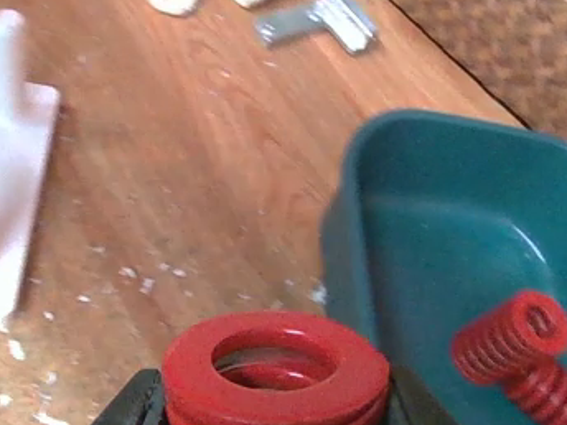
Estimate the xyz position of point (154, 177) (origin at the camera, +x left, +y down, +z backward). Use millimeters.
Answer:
(65, -18, -321)

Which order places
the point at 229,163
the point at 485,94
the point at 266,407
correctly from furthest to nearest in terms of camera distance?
1. the point at 485,94
2. the point at 229,163
3. the point at 266,407

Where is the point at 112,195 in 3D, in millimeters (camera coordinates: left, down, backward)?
(83, -9, -308)

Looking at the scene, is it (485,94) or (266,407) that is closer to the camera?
(266,407)

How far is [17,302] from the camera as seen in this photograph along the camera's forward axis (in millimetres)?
267

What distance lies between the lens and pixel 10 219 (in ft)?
0.889

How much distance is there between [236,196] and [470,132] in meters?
0.123

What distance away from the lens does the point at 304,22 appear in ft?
1.334

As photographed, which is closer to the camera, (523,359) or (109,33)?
(523,359)

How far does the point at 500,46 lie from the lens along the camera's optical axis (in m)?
0.409

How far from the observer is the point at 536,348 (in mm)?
277

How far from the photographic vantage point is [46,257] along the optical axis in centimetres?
28.2

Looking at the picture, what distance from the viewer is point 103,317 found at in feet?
0.909

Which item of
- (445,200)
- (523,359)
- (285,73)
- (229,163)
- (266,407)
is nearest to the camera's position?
(266,407)

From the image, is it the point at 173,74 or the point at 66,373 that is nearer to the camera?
the point at 66,373

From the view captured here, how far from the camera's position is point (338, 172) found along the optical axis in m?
0.362

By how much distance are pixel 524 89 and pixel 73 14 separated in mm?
283

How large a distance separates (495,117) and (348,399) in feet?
1.280

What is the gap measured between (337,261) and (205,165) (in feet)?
0.308

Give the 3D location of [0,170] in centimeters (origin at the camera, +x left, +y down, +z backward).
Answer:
(12.5, -1.9, -28.0)

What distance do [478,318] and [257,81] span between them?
0.182 m

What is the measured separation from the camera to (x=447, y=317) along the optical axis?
13.08 inches

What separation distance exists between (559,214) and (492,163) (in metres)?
0.050
